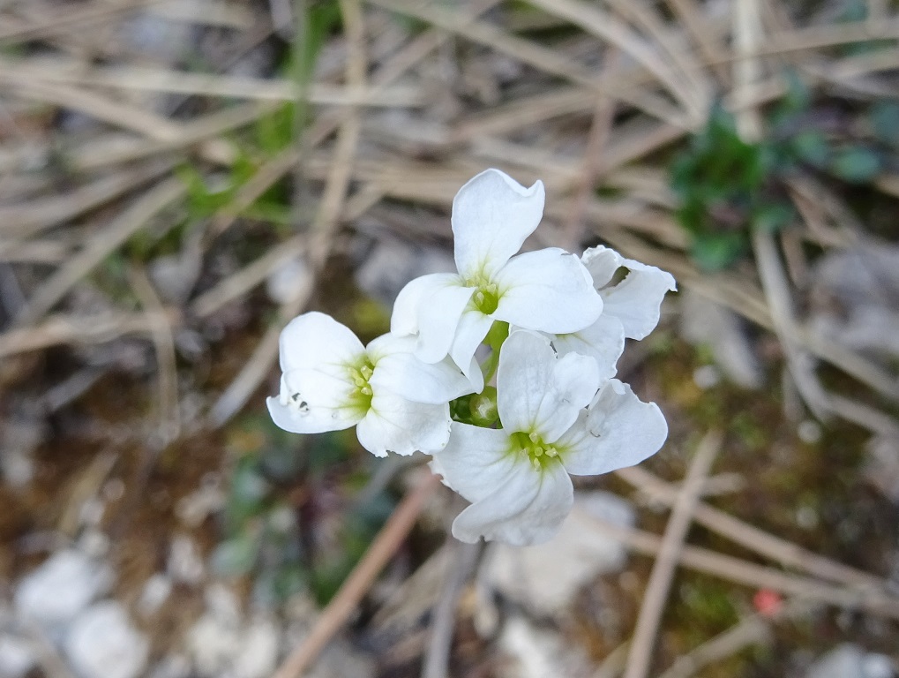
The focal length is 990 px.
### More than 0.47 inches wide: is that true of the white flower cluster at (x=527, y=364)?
Yes

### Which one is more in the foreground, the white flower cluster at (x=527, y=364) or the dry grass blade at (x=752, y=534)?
The white flower cluster

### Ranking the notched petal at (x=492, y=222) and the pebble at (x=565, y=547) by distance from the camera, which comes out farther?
The pebble

